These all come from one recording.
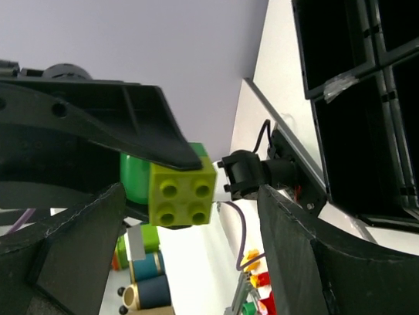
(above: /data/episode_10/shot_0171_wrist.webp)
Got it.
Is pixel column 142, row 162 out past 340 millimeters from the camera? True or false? False
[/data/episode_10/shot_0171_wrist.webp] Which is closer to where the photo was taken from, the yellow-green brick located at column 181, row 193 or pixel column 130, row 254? yellow-green brick located at column 181, row 193
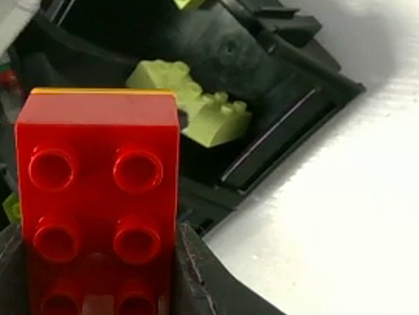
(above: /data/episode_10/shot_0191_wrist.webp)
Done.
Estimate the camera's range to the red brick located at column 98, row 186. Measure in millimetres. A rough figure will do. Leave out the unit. 125
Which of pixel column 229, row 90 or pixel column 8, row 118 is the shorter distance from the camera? pixel column 8, row 118
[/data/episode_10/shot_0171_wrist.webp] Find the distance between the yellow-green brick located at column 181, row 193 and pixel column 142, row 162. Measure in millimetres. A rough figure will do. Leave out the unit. 28
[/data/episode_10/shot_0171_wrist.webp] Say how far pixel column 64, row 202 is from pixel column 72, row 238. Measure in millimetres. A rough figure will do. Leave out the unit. 108
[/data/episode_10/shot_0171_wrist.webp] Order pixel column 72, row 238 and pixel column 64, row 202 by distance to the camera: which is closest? pixel column 72, row 238
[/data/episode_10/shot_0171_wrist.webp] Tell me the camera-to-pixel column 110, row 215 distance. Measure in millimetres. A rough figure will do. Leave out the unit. 123
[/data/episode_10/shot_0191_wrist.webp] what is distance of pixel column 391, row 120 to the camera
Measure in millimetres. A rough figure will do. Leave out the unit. 384
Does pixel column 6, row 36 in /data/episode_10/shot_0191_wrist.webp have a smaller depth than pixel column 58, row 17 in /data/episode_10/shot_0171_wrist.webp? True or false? True
